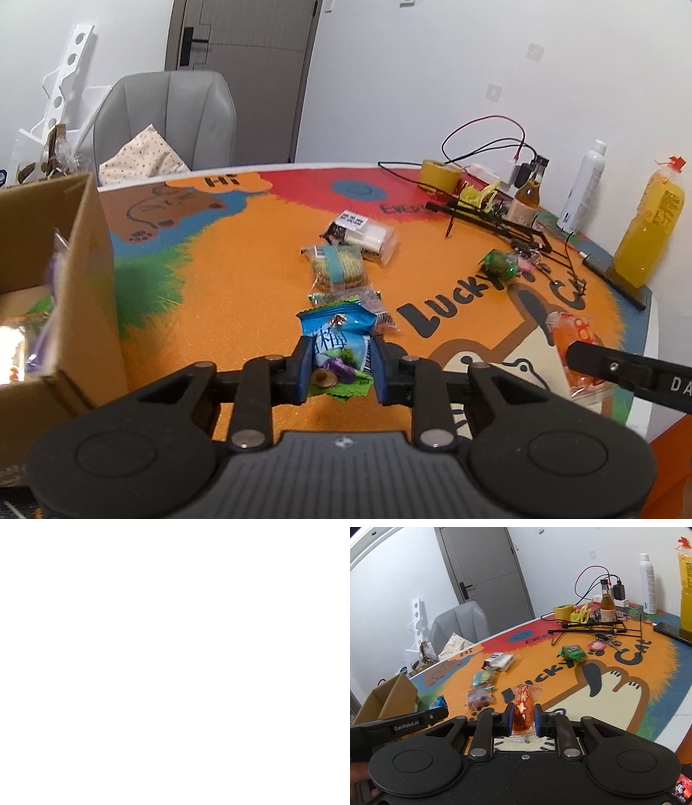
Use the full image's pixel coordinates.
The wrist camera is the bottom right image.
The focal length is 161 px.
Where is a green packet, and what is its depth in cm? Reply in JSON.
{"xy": [572, 652], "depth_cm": 31.6}
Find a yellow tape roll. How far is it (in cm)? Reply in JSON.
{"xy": [562, 610], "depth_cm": 53.9}
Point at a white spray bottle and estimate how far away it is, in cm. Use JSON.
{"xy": [648, 584], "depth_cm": 38.7}
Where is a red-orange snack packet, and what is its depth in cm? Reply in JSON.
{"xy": [522, 704], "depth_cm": 13.4}
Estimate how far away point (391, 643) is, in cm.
158.8
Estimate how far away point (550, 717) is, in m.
0.099
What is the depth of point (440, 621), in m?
1.065
